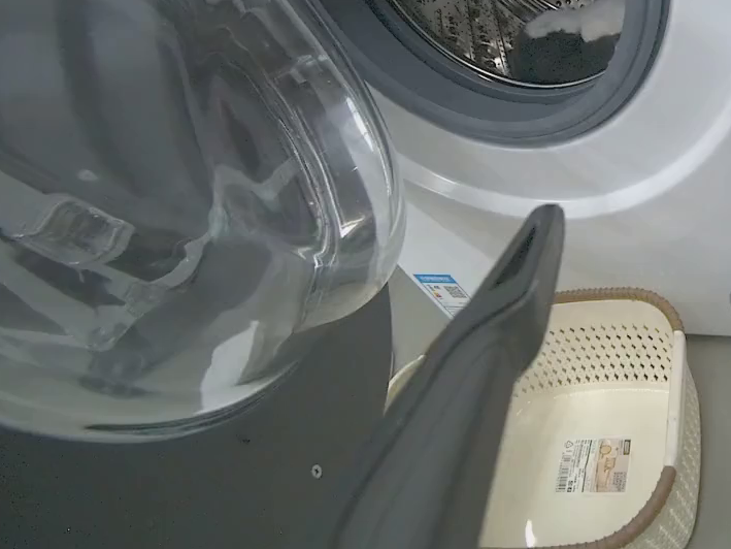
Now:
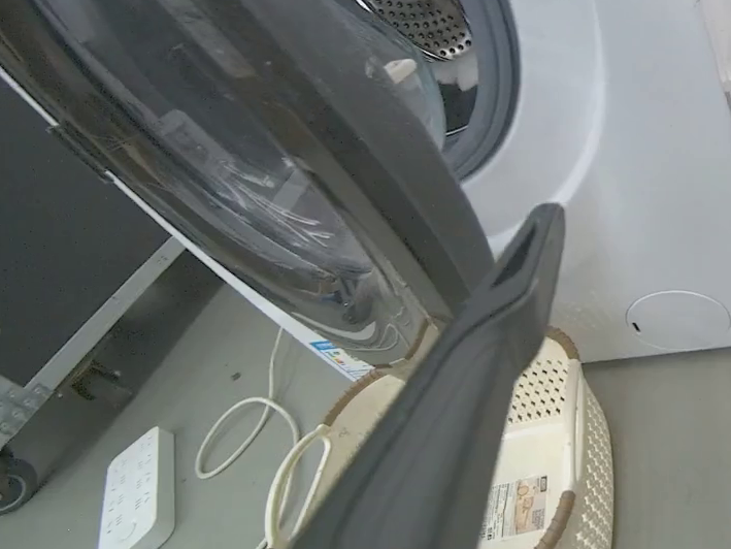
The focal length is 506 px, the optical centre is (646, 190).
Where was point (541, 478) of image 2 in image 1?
[625, 441]
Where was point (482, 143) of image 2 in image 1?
[614, 95]
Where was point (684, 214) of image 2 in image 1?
out of view
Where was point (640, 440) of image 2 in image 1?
[729, 421]
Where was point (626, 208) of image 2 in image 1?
out of view
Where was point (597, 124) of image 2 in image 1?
out of view
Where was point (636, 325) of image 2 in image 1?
out of view
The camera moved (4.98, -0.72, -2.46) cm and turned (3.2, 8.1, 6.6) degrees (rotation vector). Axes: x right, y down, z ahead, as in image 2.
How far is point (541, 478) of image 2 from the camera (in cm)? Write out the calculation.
Same point in image 1: (625, 441)
Lens distortion: small
With the camera's turn undone = (625, 441) rotated by (-3.2, -8.1, -6.6) degrees = (583, 486)
Shift in x = 583 − 541 = 42 px
Pixels from centre = 583 − 646 = -63 px
Depth = (focal length × move right − pixels from centre × move ahead) ÷ shift = (506 × 4.98 − (-63) × (-2.46)) ÷ 42 = (2519.88 − 154.98) ÷ 42 = 2364.9 ÷ 42 = 56.3 cm
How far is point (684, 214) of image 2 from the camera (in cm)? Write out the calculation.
Same point in image 1: out of view, so can't triangulate
Depth by eye ≈ 44.4 cm
